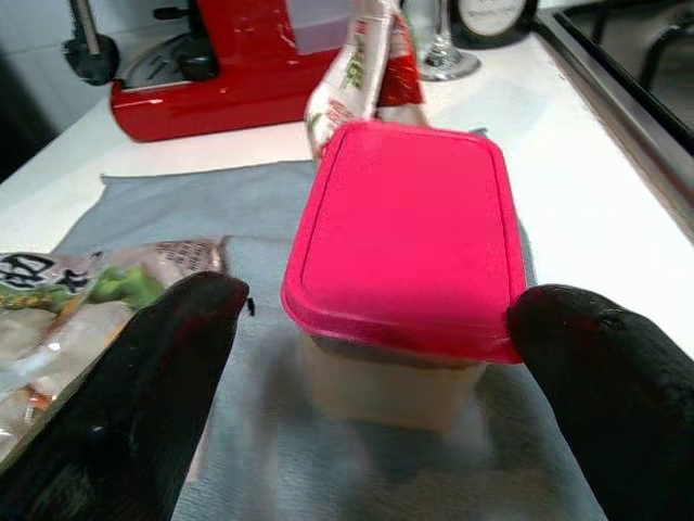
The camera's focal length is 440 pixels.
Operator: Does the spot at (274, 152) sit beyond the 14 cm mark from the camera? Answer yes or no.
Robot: yes
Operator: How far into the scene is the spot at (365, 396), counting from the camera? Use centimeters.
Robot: 13.6 cm
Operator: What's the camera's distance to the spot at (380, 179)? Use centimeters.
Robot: 13.7 cm
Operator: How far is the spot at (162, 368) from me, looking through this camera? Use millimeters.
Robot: 64 mm
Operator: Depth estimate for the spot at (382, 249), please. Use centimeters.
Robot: 11.6 cm
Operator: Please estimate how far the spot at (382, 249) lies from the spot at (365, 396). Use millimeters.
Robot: 50 mm
